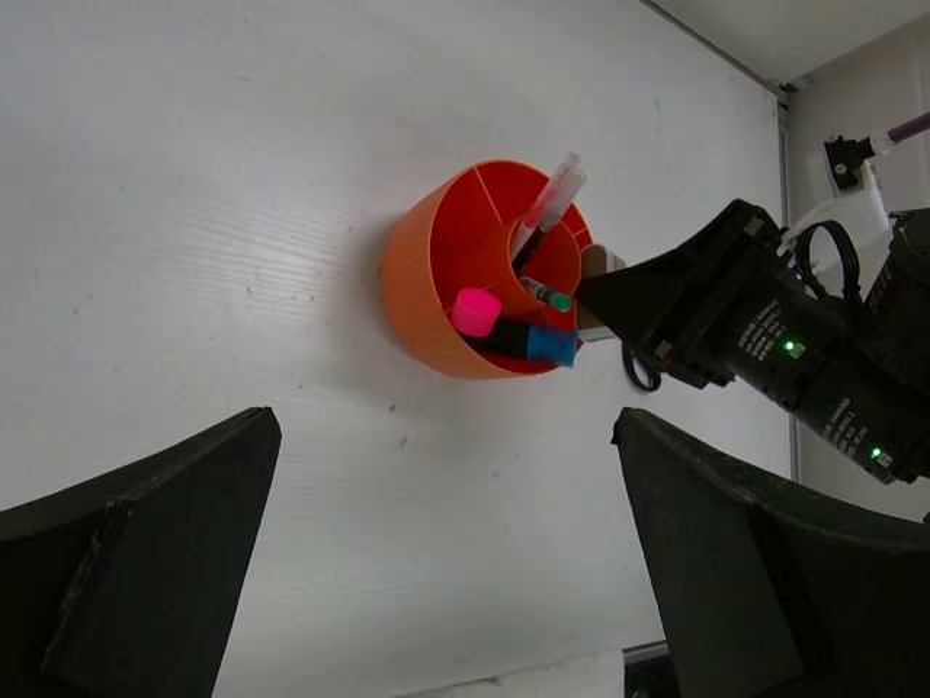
Prompt: What's the left-right separation from the fingertips to the pink-capped marker at 475,311 (centimeters)?
Response: 1.0 cm right

Prompt: camera to the pink-capped marker at 475,311 distance pls
(in centimeters)
Response: 31.8 cm

